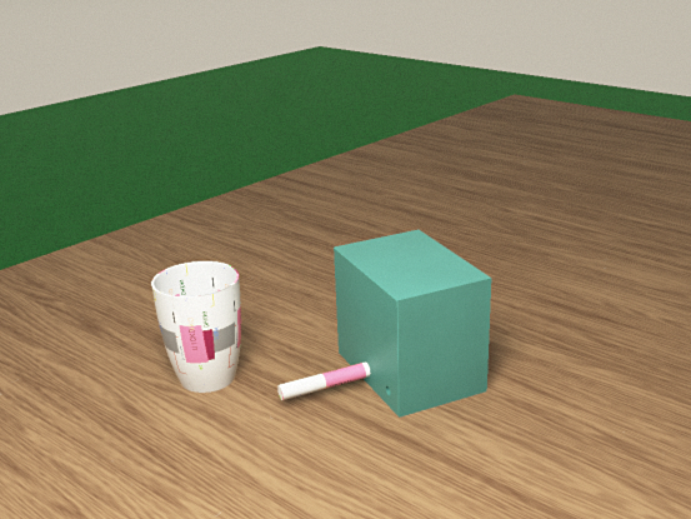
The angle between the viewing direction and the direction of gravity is 67°.
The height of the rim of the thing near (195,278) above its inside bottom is 0.077 metres.
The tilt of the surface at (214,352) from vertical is 7°.
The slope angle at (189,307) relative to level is 90°.
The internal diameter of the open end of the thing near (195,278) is 0.057 metres.
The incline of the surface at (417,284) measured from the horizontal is 0°.
